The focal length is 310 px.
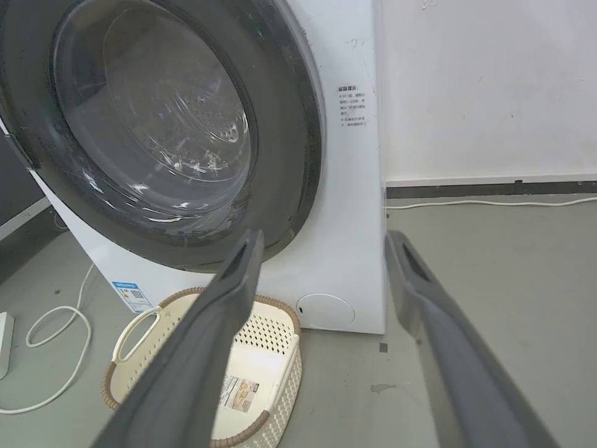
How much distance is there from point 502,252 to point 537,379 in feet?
1.08

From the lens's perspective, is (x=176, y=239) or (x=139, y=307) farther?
(x=139, y=307)

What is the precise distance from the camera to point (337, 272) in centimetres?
51.7

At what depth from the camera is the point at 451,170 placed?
35.68 inches

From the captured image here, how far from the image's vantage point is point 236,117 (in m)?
0.43

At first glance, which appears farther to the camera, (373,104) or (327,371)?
(327,371)

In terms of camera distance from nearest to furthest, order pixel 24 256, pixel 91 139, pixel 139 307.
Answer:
pixel 91 139 → pixel 139 307 → pixel 24 256

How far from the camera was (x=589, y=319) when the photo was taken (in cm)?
55.2

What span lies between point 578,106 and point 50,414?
1.42m

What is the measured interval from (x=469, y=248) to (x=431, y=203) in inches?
8.82

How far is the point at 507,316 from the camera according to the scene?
1.968 ft

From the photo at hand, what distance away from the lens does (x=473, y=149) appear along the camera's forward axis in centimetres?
85.2

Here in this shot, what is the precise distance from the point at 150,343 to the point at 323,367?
330mm

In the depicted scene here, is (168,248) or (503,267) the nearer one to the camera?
(168,248)

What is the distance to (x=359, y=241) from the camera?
0.46 metres

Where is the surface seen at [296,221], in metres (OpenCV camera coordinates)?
(-0.002, -0.004, 0.403)

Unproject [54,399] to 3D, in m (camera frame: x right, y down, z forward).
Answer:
(-0.522, 0.375, 0.654)

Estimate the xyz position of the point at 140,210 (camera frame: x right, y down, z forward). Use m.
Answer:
(-0.265, -0.023, 0.522)

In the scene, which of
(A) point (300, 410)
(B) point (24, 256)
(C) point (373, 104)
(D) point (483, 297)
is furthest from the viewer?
(B) point (24, 256)

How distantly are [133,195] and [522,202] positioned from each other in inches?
39.24

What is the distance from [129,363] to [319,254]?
0.38 meters

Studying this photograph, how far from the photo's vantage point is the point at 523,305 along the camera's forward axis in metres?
0.61

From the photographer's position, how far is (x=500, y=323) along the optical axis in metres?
0.59
